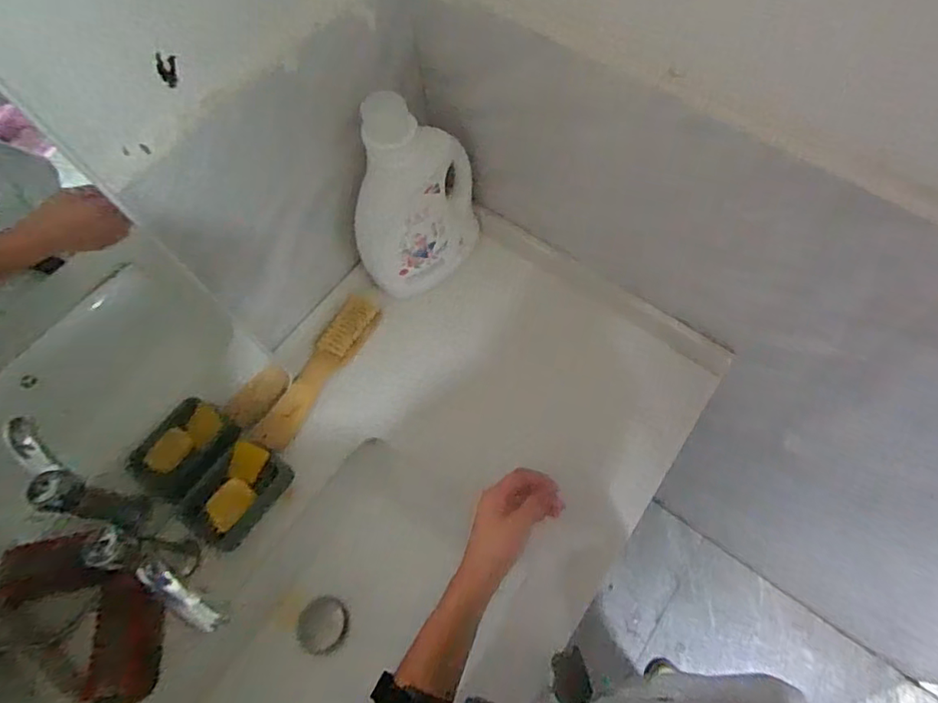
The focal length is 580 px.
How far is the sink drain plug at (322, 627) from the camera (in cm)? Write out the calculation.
Edge pixels: (322, 595), (322, 656)
Actual size ≈ 8.2 cm
Size in the image = 656 - 595 = 61 px
Depth = focal length × actual size / size in the image = 580 × 8.2 / 61 = 78.0 cm
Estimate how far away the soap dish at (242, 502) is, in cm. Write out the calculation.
Edge pixels: (272, 451), (197, 538)
Actual size ≈ 14.0 cm
Size in the image = √((272 - 197)² + (538 - 451)²) = 115 px
Depth = focal length × actual size / size in the image = 580 × 14.0 / 115 = 70.6 cm
